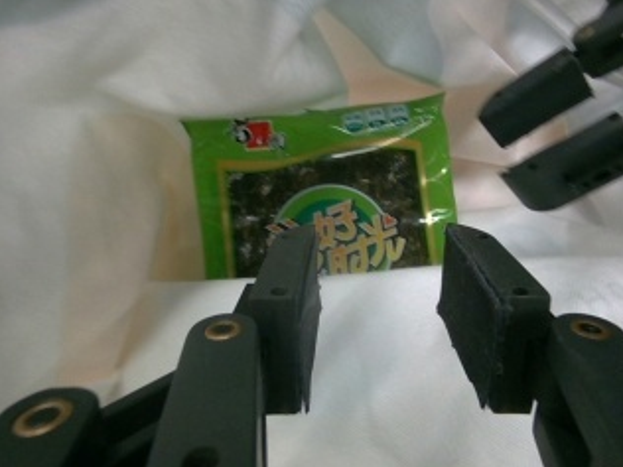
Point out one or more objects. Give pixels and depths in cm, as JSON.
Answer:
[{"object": "green seaweed packet", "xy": [326, 192], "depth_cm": 17.9}]

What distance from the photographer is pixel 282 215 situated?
178 mm

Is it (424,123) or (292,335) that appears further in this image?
(424,123)

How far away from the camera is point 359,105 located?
0.183 m

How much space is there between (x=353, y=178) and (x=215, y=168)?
57mm

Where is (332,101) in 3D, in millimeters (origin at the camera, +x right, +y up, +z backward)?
(9, 56, -182)

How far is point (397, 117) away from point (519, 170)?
55 millimetres

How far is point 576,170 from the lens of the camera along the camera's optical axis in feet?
0.450

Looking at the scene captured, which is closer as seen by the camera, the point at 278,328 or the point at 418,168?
the point at 278,328

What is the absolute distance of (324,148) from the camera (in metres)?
0.179

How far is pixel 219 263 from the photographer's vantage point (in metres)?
0.175

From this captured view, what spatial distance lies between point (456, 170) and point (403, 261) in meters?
0.082

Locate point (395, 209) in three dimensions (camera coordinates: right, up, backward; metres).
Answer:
(0.035, 0.010, -0.179)

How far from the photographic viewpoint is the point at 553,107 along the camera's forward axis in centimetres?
16.3

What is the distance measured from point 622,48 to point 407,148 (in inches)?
3.40

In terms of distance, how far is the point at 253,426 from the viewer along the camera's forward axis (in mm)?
50

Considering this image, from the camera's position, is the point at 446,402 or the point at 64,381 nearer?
the point at 446,402

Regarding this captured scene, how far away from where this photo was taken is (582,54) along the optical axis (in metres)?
0.159
